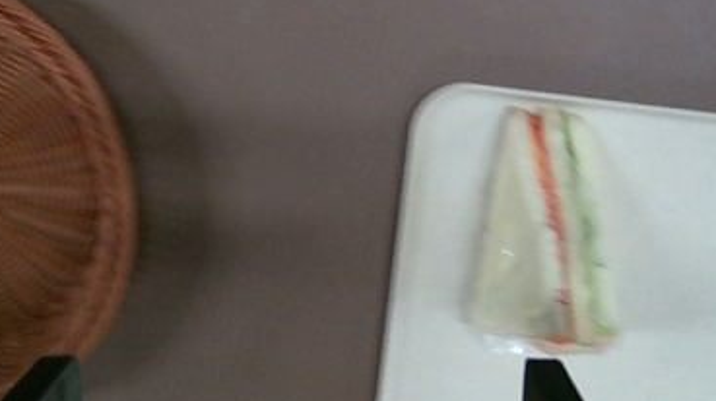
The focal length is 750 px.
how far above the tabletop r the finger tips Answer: ~32.6 centimetres
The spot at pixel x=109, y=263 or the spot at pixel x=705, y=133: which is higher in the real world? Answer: The spot at pixel x=109, y=263
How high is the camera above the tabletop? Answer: ~47.9 centimetres
